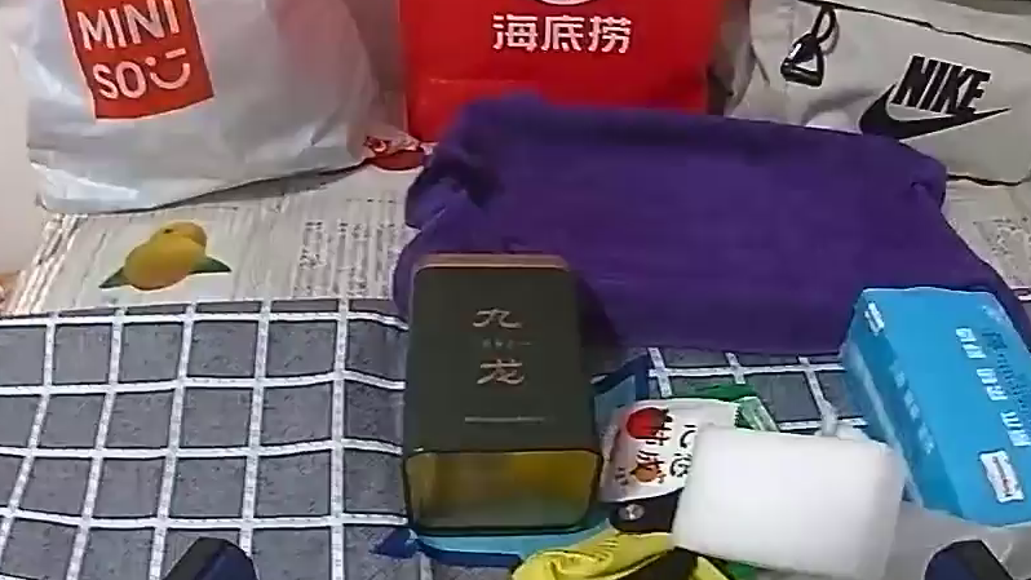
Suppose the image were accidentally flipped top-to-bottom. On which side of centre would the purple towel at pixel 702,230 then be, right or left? Right
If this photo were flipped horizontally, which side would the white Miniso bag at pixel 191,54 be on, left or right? Right
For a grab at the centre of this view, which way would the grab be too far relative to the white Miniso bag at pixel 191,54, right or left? Right
